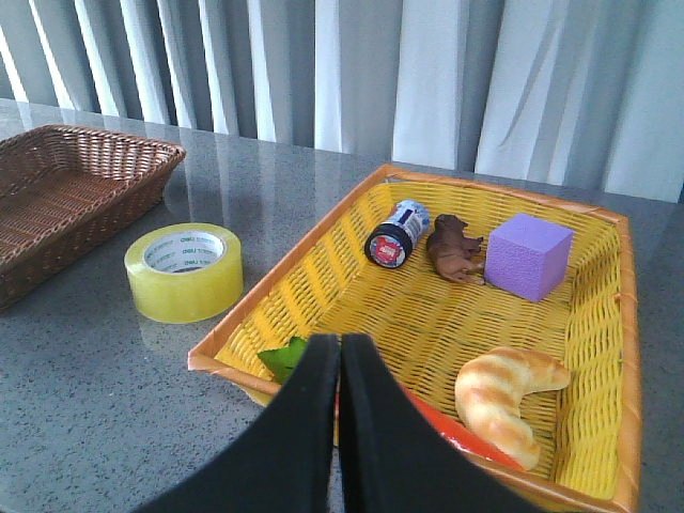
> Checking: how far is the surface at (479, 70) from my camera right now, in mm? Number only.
781
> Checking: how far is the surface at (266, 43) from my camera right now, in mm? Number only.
835
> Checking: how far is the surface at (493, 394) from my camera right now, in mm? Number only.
384
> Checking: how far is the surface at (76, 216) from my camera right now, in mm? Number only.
550
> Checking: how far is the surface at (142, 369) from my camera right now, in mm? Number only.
464
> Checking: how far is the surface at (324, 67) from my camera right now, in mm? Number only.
830
